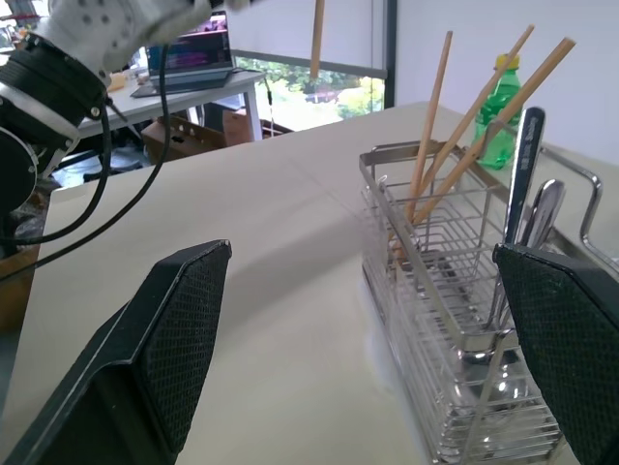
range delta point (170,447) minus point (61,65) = -194 millimeters
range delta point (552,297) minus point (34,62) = -176 millimeters
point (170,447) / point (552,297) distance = 79 millimeters
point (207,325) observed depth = 84 millimeters
